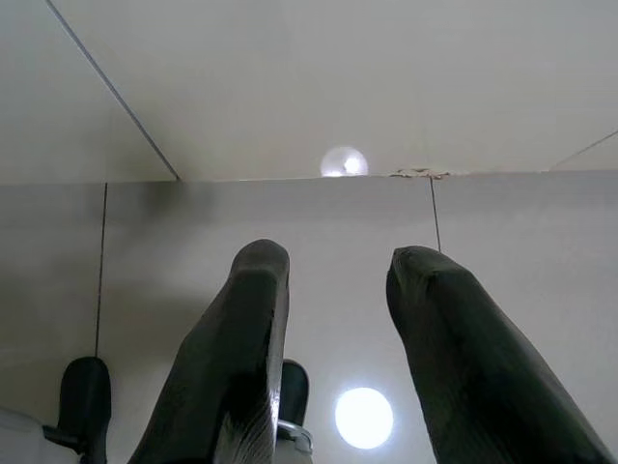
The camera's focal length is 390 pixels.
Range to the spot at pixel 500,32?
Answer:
304 millimeters
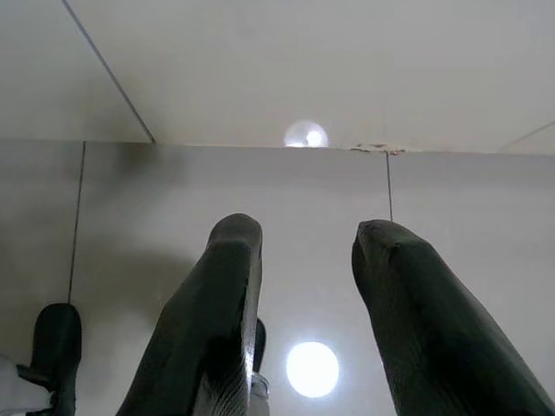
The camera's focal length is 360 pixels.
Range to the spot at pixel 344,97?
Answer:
440 millimeters
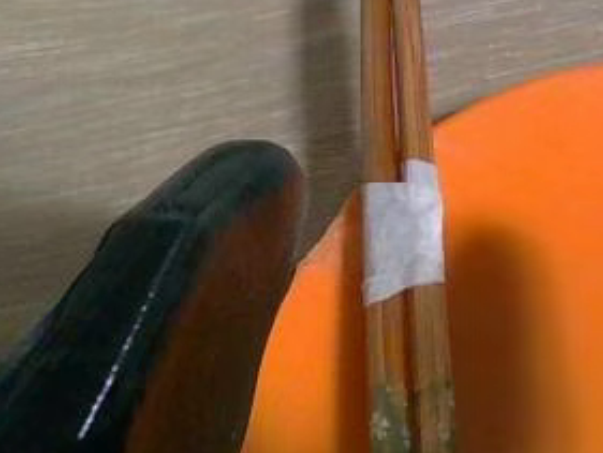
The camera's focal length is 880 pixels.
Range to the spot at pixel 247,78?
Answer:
216 millimeters
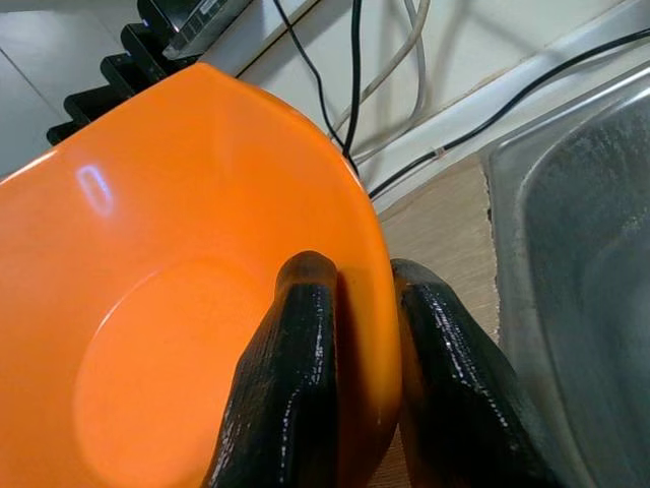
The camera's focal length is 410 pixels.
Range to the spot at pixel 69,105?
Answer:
636 millimeters
